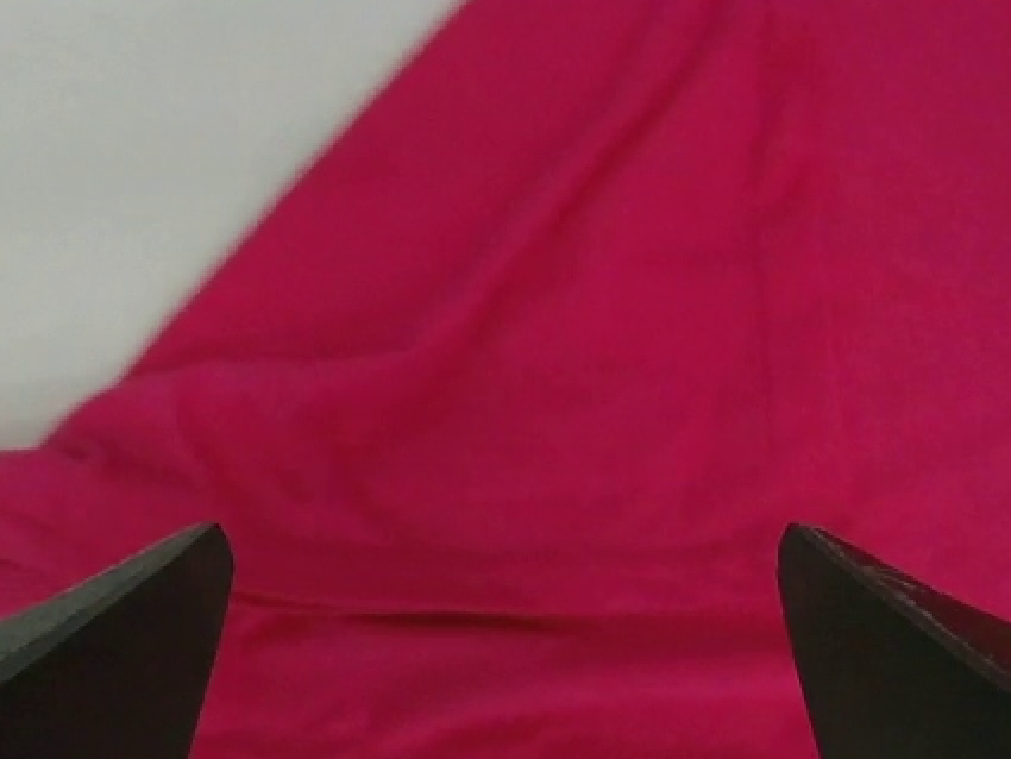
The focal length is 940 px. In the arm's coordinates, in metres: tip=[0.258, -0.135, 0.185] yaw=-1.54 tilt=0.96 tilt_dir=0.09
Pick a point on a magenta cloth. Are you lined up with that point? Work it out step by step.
Magenta cloth: at (819, 186)
Where the gripper would land if it went straight down: (551, 522)
Error right in the picture ≈ 0.092 m
Error up in the picture ≈ 0.113 m
Picture right, in the arm's axes = (cos(yaw), sin(yaw)) = (cos(-1.54), sin(-1.54)) = (0.031, -1.000)
Picture up, in the arm's axes = (-sin(yaw), cos(yaw)) = (1.000, 0.031)
Move = error right * picture right + error up * picture up = 0.092 * (0.031, -1.000) + 0.113 * (1.000, 0.031) = (0.116, -0.088) m
Target = tip + move = (0.258, -0.135) + (0.116, -0.088) = (0.374, -0.223) m
Length of the move = sqrt(0.116^2 + (-0.088)^2) = 0.146 m
Lined up (within 0.02 m)? 0.146 >= 0.02, so no
